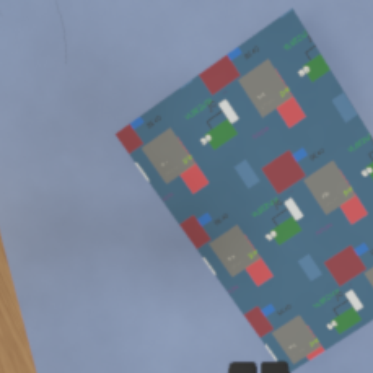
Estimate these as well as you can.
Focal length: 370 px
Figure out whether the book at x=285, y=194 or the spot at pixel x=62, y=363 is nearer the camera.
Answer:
book at x=285, y=194
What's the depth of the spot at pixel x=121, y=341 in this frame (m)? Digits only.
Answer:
0.24
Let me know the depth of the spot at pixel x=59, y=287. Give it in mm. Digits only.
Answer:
250
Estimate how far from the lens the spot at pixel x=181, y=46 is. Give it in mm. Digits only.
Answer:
231
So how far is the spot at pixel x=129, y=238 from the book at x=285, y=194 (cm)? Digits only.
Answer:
10
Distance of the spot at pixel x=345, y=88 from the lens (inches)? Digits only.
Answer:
8
